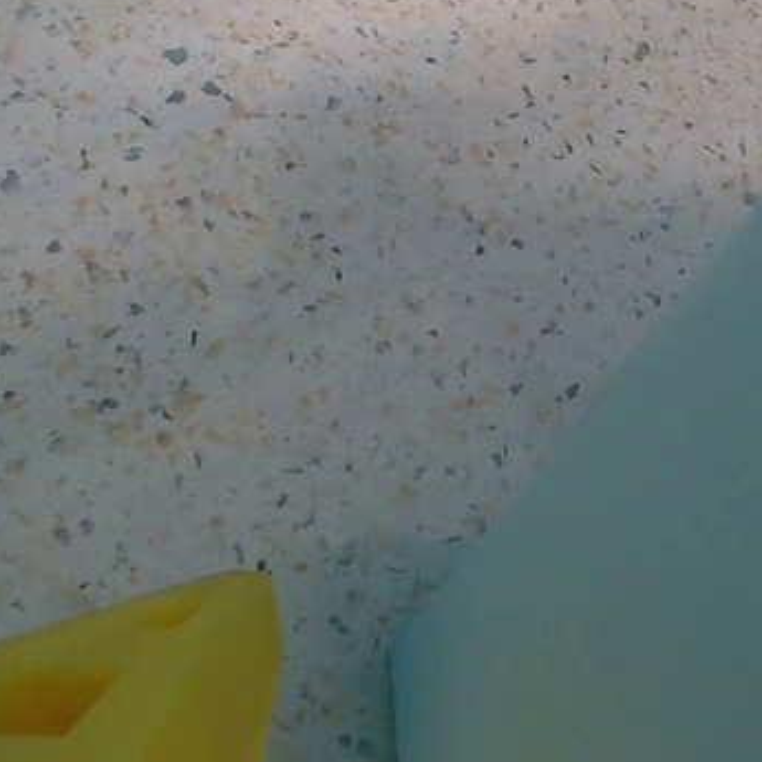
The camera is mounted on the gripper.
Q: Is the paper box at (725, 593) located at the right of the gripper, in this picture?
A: yep
